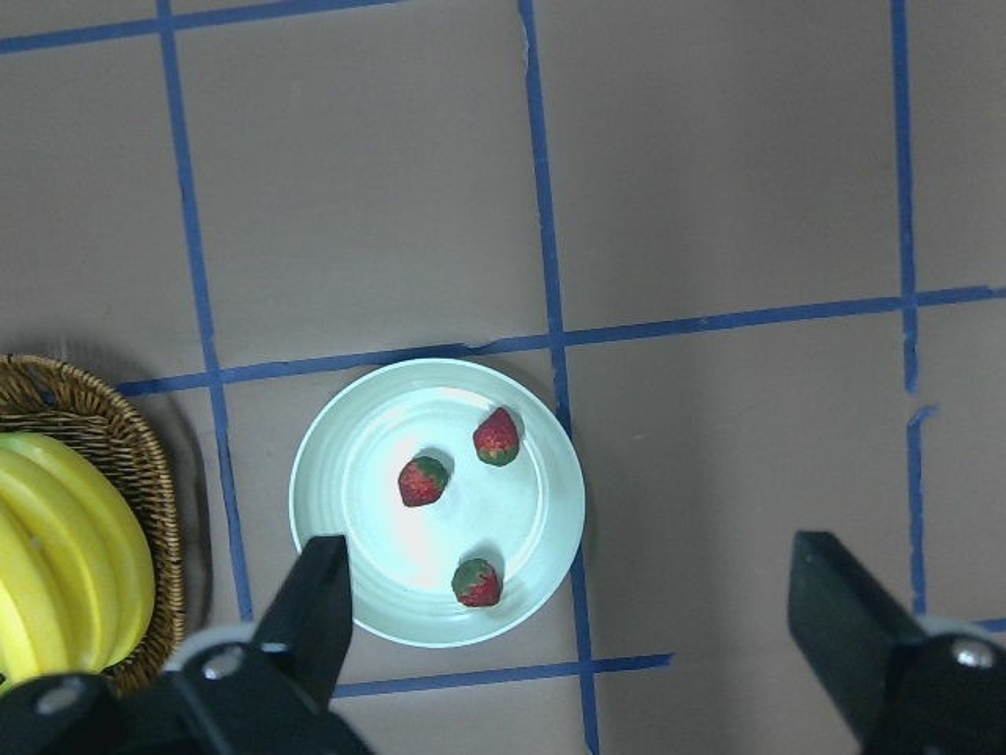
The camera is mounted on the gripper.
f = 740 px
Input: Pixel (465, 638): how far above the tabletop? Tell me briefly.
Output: It's 23 millimetres up.
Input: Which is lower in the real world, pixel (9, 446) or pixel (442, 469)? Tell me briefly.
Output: Pixel (442, 469) is lower.
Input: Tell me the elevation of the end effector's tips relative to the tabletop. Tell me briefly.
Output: The tips are 348 millimetres up.
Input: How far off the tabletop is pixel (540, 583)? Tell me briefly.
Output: Its height is 18 millimetres.
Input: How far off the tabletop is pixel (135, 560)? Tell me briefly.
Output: It's 37 millimetres up.
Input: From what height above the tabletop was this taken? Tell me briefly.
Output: It's 502 millimetres up.
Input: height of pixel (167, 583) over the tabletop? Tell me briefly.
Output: Its height is 31 millimetres.
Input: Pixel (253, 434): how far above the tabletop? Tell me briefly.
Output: Its height is 0 millimetres.
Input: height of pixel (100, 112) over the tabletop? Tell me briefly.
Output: It's 0 millimetres up.
